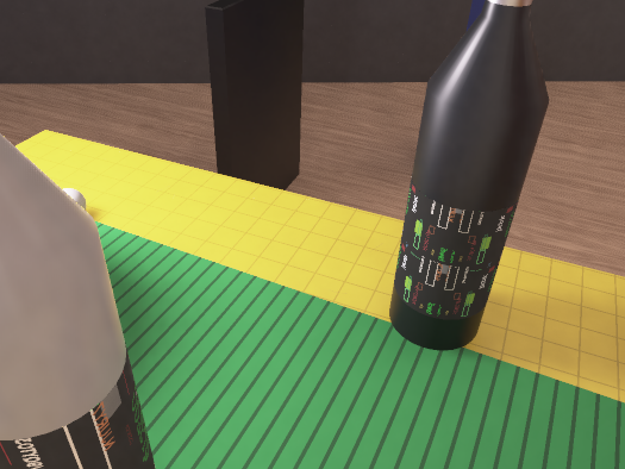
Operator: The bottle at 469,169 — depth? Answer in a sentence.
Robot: The range from the camera to the bottle at 469,169 is 40.8 cm.
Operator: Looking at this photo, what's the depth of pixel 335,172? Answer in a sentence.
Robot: Measured from the camera, pixel 335,172 is 247.3 cm away.
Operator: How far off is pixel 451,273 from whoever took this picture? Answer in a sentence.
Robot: The z-distance from the camera to pixel 451,273 is 46.4 cm.
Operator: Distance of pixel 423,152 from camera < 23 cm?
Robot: No.
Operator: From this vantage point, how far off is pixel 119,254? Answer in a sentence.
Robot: Relative to the camera, pixel 119,254 sits at a depth of 61.6 cm.
